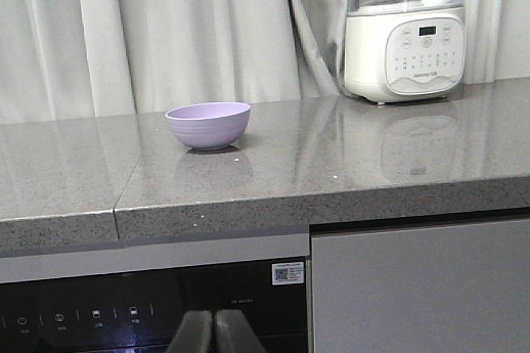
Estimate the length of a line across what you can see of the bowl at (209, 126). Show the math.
Physical size ≈ 11.6 cm
Opposite edges: (170, 126), (247, 126)
Size in the image = 247 - 170 = 77 px
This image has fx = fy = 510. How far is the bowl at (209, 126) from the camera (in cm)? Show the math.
Distance from the camera = focal length * physical size / size in the image = 510 * 11.6 / 77 = 76.8 cm
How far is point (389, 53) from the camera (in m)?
0.928
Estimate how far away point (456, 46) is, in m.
0.931
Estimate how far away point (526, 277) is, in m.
0.631
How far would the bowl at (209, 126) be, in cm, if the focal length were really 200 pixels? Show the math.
Distance from the camera = focal length * physical size / size in the image = 200 * 11.6 / 77 = 30.1 cm
